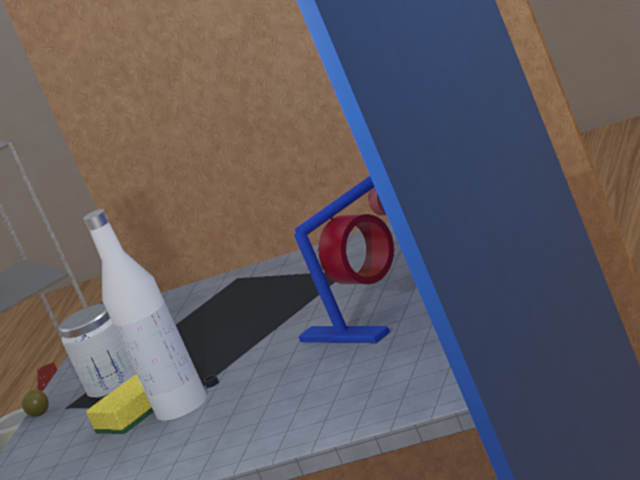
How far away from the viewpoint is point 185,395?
10.998 ft

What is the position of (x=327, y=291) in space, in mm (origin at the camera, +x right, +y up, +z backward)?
(10, -70, -3357)

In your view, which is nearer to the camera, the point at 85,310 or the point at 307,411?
the point at 307,411

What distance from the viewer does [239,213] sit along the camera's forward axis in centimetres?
405.0

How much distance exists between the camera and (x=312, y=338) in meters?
3.414

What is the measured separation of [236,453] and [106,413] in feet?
0.983

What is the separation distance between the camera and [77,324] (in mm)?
3527

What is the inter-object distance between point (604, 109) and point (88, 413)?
11.647 ft

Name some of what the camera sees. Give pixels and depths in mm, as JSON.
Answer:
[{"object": "bottle", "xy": [145, 327], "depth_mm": 3317}]

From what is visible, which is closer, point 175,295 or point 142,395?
point 142,395

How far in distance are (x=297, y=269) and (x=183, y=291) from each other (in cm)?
22.3

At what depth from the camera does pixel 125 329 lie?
3.323 meters

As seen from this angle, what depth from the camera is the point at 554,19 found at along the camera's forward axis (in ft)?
21.873

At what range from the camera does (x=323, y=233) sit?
3.360m

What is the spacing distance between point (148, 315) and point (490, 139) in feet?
1.726

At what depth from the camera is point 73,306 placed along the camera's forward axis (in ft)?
23.539

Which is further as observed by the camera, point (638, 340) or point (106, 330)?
point (638, 340)

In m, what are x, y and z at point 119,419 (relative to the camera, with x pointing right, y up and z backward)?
(-0.276, -0.247, -3.376)
